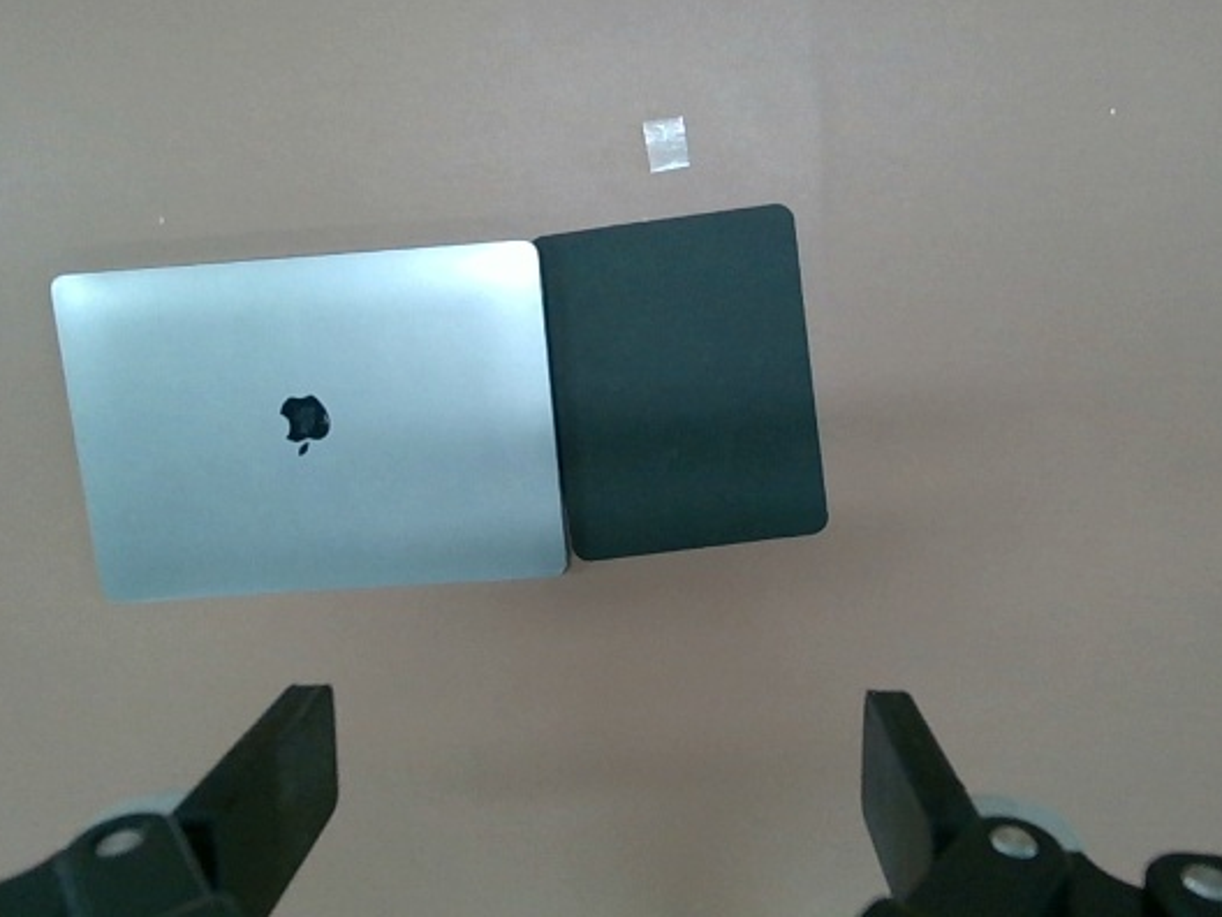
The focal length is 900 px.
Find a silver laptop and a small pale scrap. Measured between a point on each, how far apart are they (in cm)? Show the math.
Silver laptop: pixel (297, 420), depth ≈ 54.7 cm
Small pale scrap: pixel (667, 153), depth ≈ 53.6 cm
Offset across the image ≈ 27.7 cm
Depth offset = 54.7 - 53.6 = 1.1 cm
Distance = √(offset across the image² + depth offset²) = √(27.7² + 1.1²) = 27.7 cm
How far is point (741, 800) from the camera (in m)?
0.595
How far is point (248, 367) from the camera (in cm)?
54.3
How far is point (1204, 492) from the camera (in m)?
0.559
